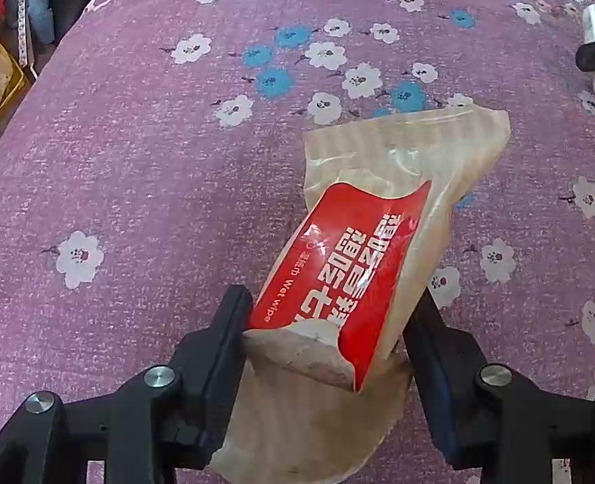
(1) At what distance from the camera does the point at (x=98, y=0) appear in inches? Number only.
Solution: 9.8
(2) Which has the larger distance to the camera, the point at (x=406, y=142) or the point at (x=166, y=166)?
Solution: point at (x=166, y=166)
(3) Can you tell how far the point at (x=472, y=116) is from the camera in inches? Number only.
Solution: 4.6
